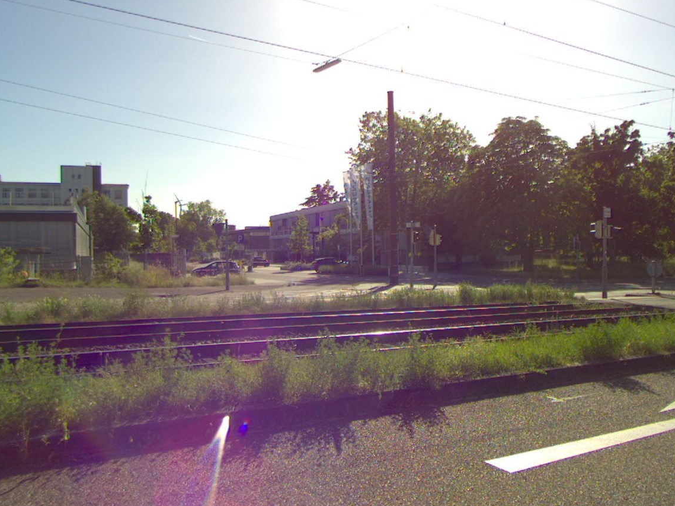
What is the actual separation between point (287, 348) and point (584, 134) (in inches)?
1795

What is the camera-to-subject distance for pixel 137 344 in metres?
8.82

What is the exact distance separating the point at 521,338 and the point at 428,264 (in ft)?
159

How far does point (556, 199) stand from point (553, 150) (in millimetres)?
4218

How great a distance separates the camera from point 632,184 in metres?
55.9

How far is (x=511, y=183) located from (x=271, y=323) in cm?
3953

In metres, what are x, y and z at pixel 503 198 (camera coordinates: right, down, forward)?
(12.75, -4.04, 45.83)

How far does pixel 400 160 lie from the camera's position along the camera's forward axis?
60.3 meters

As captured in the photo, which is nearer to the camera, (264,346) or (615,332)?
(615,332)

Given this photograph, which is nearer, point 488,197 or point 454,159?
point 488,197

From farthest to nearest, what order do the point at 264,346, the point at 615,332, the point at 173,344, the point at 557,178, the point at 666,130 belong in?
the point at 666,130 > the point at 557,178 > the point at 264,346 > the point at 173,344 > the point at 615,332

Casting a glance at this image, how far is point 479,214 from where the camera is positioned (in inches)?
1852

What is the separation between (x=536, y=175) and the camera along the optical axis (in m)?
46.4

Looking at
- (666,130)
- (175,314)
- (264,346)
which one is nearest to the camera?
(264,346)

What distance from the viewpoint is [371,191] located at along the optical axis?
63.7 metres

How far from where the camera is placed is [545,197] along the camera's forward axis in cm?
4566

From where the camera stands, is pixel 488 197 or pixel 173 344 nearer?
pixel 173 344

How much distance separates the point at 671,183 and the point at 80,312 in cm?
4864

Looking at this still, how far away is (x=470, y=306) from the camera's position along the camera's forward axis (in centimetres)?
1625

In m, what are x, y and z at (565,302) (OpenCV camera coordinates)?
(7.01, 1.47, 18.48)

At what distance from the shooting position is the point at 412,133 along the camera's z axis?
209 feet

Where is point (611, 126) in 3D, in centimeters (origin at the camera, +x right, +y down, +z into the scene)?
(2219, -989, 4876)

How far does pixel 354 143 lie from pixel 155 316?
5537 cm
